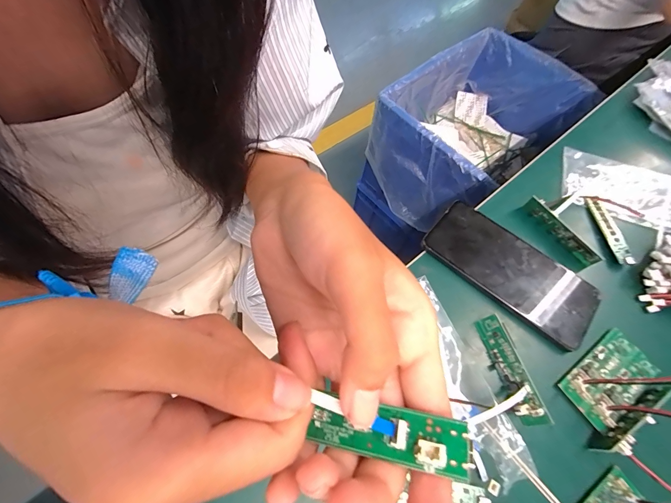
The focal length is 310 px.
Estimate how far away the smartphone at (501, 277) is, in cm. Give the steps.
Edges: (440, 219), (590, 326)
Real span across the line of sight ≈ 17.1 cm
Span in the image = √((590 - 440)² + (326 - 219)²) = 184 px
Depth = focal length × real span / span in the image = 310 × 17.1 / 184 = 28.8 cm
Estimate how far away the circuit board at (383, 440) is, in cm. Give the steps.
Edges: (313, 414), (471, 454)
Real span across the line of sight ≈ 5.6 cm
Span in the image = √((471 - 313)² + (454 - 414)²) = 163 px
Depth = focal length × real span / span in the image = 310 × 5.6 / 163 = 10.7 cm
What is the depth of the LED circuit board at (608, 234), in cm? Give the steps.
Edges: (591, 197), (628, 265)
Real span across the line of sight ≈ 7.9 cm
Span in the image = √((628 - 591)² + (265 - 197)²) = 77 px
Depth = focal length × real span / span in the image = 310 × 7.9 / 77 = 31.8 cm
